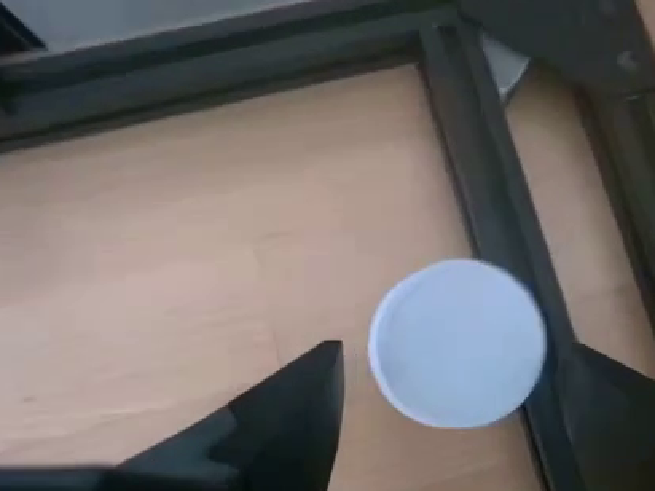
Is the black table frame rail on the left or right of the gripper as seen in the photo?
left
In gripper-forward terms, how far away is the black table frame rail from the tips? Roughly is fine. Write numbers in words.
eight centimetres
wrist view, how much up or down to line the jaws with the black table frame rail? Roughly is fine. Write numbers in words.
five centimetres up
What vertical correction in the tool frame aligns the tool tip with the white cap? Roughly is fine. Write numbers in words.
one centimetre up
